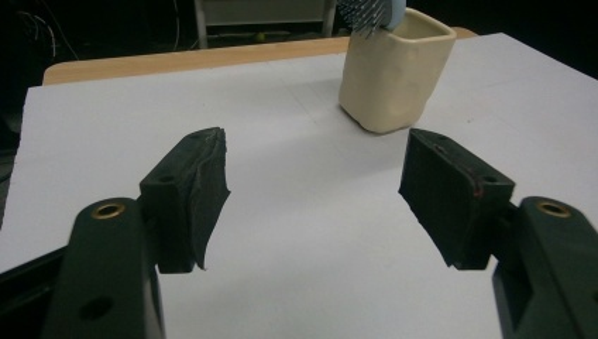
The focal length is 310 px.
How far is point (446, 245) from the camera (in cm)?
8.8
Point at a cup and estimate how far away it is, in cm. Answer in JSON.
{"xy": [395, 60], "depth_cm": 27.7}
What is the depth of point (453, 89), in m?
0.443
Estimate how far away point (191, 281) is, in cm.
20.5
